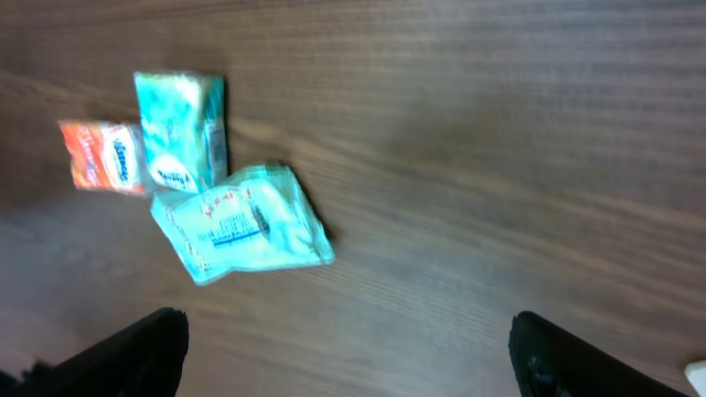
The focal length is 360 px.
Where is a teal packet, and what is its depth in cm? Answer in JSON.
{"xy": [244, 227], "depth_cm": 23.2}
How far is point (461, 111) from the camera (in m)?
0.192
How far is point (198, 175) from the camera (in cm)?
23.1
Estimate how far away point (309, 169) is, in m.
0.235
